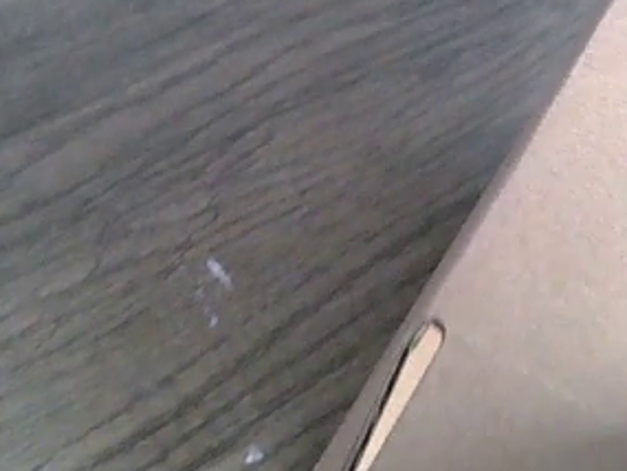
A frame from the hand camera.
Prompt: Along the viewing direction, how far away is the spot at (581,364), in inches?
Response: 4.2in.

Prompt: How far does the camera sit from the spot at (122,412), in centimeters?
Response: 28.9cm.

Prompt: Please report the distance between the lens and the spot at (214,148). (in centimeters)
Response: 32.1cm.

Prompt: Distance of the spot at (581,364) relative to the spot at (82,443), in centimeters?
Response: 21.4cm.

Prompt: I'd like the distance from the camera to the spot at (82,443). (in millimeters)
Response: 284mm.

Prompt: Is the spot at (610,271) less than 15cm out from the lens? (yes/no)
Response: Yes.

